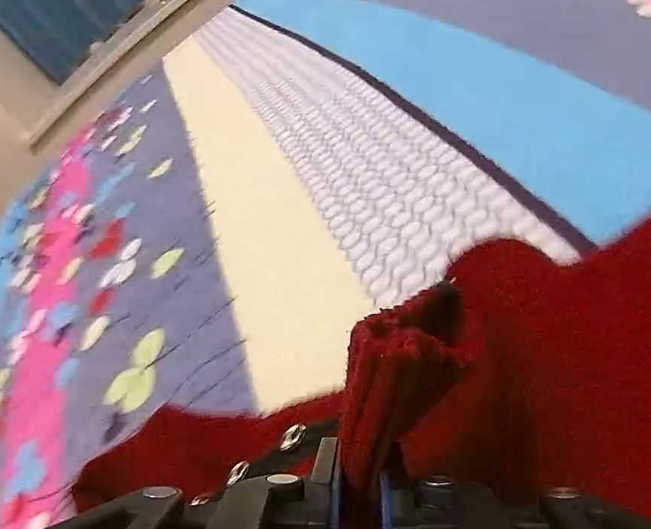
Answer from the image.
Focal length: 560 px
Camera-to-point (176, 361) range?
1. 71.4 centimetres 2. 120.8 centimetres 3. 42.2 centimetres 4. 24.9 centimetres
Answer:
3. 42.2 centimetres
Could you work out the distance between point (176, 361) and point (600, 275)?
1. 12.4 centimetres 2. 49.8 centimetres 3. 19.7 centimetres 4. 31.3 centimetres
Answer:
4. 31.3 centimetres
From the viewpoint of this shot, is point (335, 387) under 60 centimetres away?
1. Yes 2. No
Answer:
1. Yes
